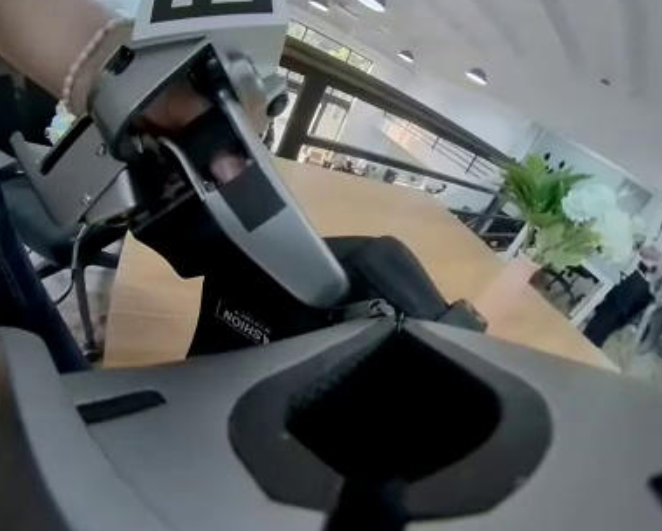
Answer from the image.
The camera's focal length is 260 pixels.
### Let me know the depth of the spot at pixel <170, 276>. A rough figure will do.
I'd estimate 271 millimeters.

### For the spot at pixel <289, 233> and the spot at pixel <531, 140>, whose distance to the camera is larger?
Probably the spot at pixel <531, 140>.

### the camera and the spot at pixel <273, 226> more than 78 millimeters apart?
Yes.

### What's the spatial distance between the spot at pixel <170, 276> and the spot at pixel <273, 226>? A rough figure will do.
Looks like 206 millimeters.

